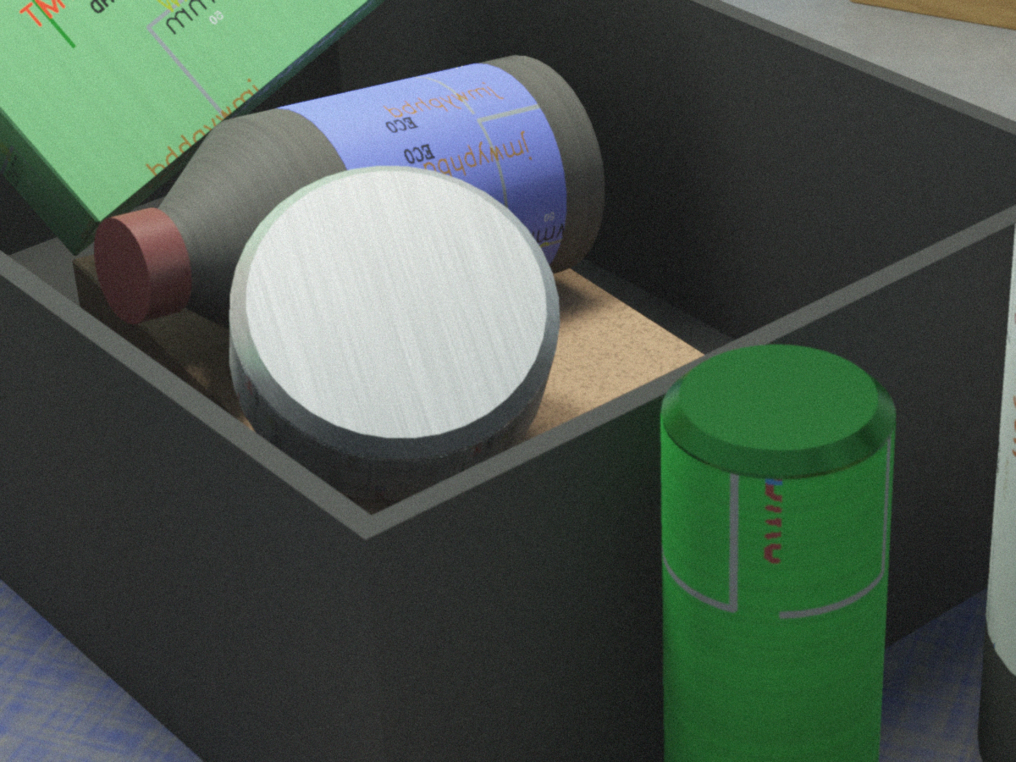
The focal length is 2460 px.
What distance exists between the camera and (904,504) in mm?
670

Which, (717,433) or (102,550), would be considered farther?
(102,550)

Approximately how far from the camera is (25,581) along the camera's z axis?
0.721 metres

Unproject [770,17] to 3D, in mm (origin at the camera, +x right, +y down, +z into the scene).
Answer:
(346, -480, 3246)

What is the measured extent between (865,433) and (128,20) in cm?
26.8

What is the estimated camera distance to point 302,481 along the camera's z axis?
22.08 inches

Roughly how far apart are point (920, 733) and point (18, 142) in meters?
0.300

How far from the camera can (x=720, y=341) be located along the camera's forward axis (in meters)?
0.832

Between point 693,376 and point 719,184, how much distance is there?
0.253 metres

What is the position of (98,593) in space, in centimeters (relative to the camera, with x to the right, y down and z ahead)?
(-11.3, 5.9, 67.9)

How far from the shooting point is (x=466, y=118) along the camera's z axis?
70.9 centimetres

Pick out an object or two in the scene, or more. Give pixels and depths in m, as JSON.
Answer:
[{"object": "can", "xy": [391, 329], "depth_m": 0.625}]

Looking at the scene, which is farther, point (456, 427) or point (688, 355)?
point (688, 355)

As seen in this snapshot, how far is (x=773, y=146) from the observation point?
78.0 cm

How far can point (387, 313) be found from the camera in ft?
2.057

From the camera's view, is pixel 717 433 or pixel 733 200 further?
pixel 733 200

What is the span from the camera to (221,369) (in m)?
0.722
